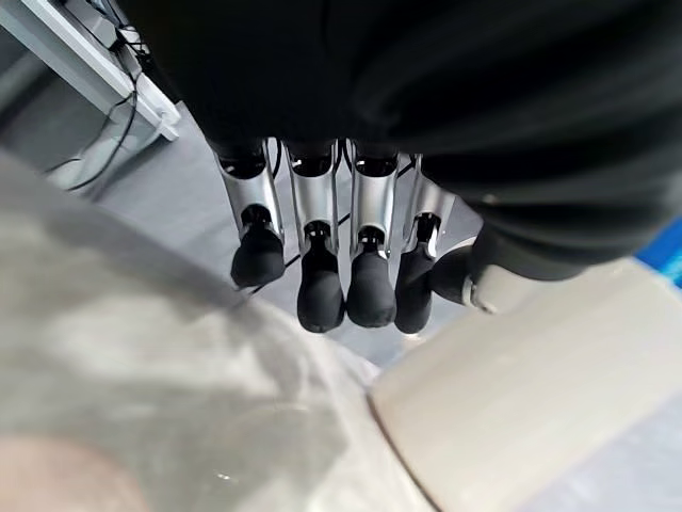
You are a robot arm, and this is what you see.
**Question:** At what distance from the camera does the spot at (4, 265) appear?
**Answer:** 10.2 centimetres.

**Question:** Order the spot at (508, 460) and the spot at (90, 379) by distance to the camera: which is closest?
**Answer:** The spot at (90, 379).

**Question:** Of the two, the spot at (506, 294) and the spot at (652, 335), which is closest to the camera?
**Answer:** The spot at (506, 294).

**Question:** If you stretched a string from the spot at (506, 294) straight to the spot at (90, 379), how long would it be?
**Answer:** 11.9 centimetres.

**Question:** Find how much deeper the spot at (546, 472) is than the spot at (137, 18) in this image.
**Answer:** 15.8 centimetres.

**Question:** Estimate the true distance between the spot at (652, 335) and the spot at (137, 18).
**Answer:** 29.4 centimetres.

